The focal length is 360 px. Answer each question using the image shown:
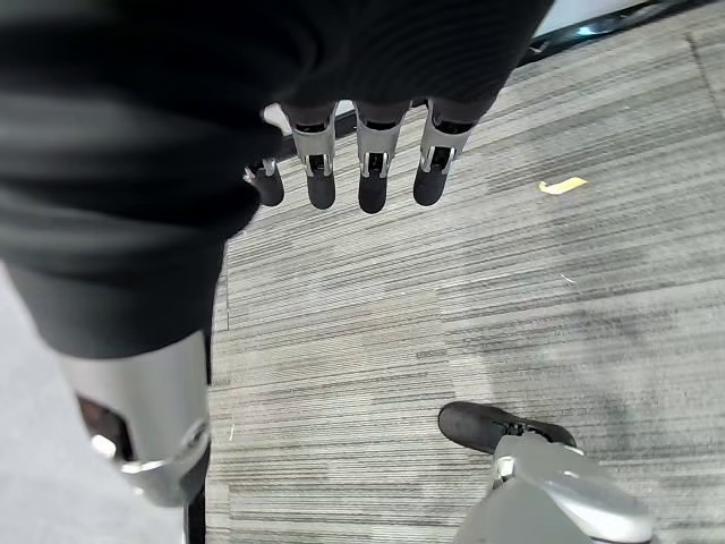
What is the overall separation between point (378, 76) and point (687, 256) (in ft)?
2.090

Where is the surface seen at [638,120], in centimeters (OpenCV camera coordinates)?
(45.3, -25.8, 55.4)

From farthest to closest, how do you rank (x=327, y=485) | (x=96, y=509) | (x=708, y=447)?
1. (x=327, y=485)
2. (x=96, y=509)
3. (x=708, y=447)

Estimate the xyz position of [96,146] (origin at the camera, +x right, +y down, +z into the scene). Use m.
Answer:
(-0.030, -0.017, 0.044)

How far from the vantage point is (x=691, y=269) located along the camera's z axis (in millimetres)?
498

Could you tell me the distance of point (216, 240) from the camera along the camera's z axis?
6.2 centimetres

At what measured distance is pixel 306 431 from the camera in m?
0.685

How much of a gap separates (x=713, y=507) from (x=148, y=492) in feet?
2.235

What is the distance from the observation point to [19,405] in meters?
0.473

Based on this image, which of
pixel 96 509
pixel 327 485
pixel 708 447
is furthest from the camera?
pixel 327 485

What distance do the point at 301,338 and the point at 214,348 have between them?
0.742ft

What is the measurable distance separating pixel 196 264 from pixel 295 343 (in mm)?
677

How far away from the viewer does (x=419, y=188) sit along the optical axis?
0.572 ft

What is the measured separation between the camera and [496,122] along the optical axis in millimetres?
633

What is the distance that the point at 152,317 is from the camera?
5.9cm

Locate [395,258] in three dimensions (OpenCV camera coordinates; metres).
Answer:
(0.094, -0.054, 0.666)

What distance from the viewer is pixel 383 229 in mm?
684

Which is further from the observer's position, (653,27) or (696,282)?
(653,27)

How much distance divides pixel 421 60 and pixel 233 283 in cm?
78.4

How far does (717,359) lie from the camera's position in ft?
1.546

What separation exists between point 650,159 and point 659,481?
1.506 ft

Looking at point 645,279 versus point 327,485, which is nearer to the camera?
point 645,279

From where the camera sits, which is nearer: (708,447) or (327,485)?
(708,447)
